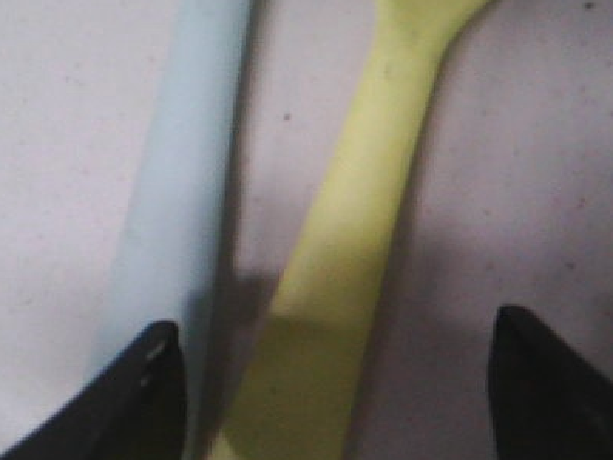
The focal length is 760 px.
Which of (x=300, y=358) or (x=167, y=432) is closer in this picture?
(x=167, y=432)

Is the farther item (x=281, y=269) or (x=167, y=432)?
(x=281, y=269)

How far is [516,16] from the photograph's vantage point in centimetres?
13.0

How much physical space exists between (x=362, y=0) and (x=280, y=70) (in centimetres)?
1.9

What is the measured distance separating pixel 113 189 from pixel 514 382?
7.8 centimetres

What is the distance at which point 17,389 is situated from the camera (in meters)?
0.14

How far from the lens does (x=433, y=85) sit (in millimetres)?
128

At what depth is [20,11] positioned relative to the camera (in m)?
0.14

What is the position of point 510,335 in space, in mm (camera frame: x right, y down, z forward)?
(28, 14, 104)

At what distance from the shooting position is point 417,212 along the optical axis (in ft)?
0.45

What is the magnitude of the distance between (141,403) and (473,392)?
6.6cm

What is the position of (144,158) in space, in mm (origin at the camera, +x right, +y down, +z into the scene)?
(-29, -13, 135)

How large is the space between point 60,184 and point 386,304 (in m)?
0.06

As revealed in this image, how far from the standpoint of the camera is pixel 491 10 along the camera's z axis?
0.13 metres

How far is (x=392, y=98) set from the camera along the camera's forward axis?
0.13 m

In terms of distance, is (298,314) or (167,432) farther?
(298,314)

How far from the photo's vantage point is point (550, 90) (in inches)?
5.16

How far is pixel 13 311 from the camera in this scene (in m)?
0.14

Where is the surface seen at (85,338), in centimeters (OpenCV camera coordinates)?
(-4.0, 1.9, 14.1)

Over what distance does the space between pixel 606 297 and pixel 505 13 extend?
5.2cm

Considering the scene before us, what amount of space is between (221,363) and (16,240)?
4.4 cm
